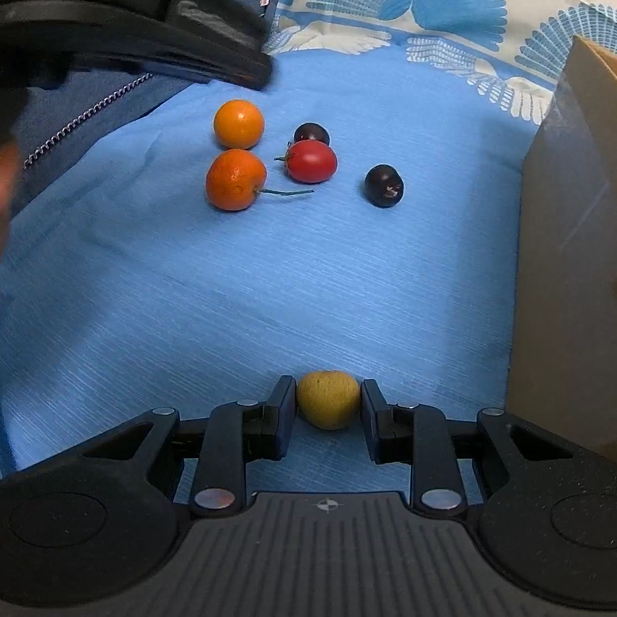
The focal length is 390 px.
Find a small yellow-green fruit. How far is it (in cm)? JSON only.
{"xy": [328, 399], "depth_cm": 13.3}
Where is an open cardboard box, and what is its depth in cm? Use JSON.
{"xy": [615, 260], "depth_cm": 11.1}
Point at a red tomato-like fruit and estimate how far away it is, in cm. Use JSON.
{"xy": [310, 160], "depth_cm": 24.3}
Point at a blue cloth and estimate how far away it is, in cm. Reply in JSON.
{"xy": [178, 286], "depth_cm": 19.8}
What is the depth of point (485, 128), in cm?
32.5
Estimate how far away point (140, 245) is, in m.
0.212
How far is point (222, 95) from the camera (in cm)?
32.0
